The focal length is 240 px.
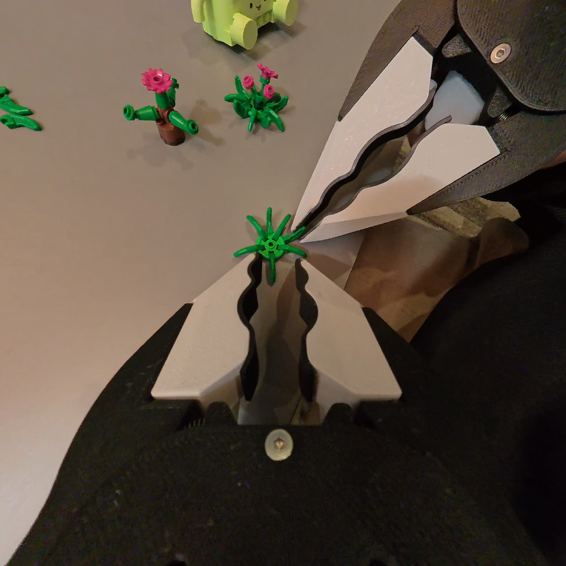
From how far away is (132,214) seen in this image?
0.144 m

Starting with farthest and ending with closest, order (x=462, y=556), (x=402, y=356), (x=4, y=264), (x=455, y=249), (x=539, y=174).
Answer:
(x=455, y=249), (x=539, y=174), (x=4, y=264), (x=402, y=356), (x=462, y=556)

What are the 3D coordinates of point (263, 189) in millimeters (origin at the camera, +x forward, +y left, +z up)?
(167, 14, 65)

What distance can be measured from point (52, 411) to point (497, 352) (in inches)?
9.06

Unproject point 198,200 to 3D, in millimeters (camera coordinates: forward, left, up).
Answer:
(155, 55, 54)

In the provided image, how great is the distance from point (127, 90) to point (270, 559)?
0.239 metres

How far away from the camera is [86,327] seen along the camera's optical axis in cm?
12.5

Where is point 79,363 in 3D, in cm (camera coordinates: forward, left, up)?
(12.1, 10.4, -4.1)

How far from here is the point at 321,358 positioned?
2.90 inches

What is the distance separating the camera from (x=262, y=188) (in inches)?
6.56

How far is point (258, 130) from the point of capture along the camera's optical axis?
0.582 feet

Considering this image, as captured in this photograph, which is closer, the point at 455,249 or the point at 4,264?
the point at 4,264

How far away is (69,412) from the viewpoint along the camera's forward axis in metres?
0.116

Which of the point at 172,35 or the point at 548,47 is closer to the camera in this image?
the point at 548,47

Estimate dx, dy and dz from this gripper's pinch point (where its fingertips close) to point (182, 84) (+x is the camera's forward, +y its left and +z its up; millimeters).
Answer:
(20, 73, 130)

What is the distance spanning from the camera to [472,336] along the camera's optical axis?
13.9 centimetres

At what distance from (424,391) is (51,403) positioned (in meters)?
0.162

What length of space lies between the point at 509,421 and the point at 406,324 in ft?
0.253

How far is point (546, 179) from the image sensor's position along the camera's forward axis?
6.32 inches

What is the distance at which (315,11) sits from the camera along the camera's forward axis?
22.0 cm

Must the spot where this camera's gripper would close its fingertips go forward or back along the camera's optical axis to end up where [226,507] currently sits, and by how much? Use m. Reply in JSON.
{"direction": "back", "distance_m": 0.111}

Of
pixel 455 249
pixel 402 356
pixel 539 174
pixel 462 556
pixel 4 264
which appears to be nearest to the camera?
pixel 462 556

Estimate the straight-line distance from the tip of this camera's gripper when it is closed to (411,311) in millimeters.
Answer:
111

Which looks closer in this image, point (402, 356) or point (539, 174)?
point (402, 356)

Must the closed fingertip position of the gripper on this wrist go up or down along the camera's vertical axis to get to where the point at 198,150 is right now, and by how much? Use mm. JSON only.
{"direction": "up", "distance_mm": 76}

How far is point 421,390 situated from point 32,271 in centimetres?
18.5

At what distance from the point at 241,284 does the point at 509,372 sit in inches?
5.71
